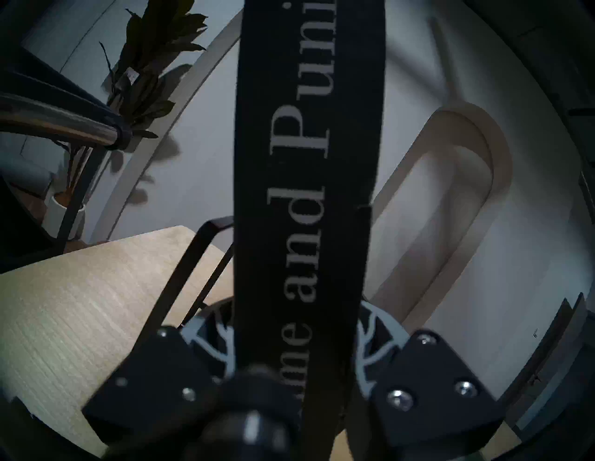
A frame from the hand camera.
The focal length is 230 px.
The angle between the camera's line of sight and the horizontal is 6°.
